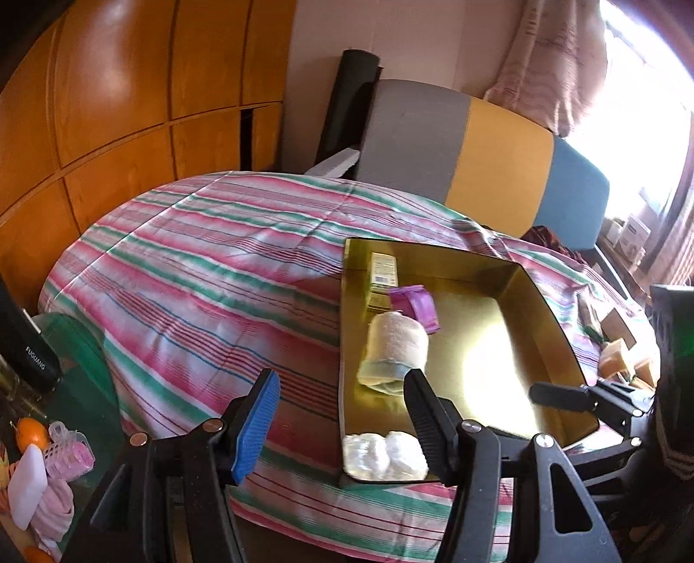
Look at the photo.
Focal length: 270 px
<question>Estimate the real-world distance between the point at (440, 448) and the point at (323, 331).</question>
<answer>approximately 21.7 centimetres</answer>
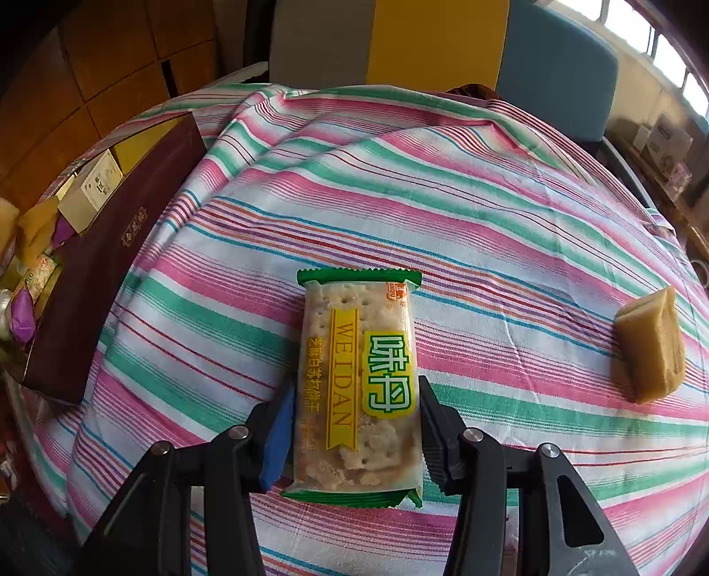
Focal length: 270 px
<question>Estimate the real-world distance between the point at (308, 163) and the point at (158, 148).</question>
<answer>approximately 13.1 centimetres</answer>
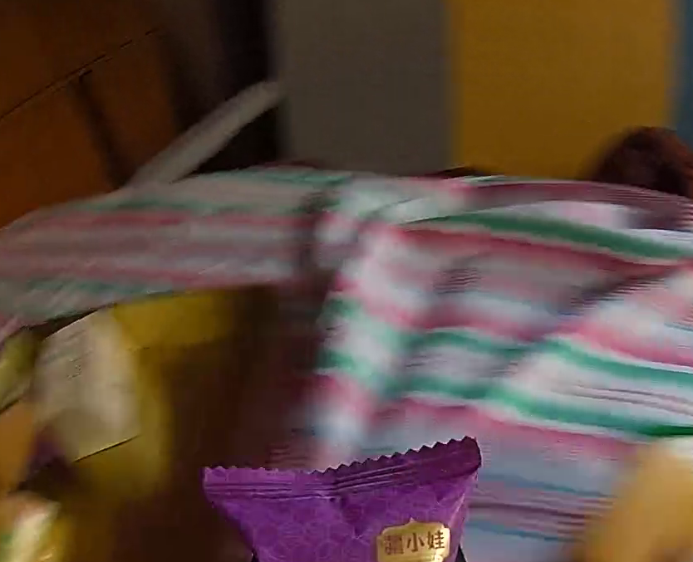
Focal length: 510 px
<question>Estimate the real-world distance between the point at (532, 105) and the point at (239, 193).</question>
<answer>approximately 56.4 centimetres</answer>
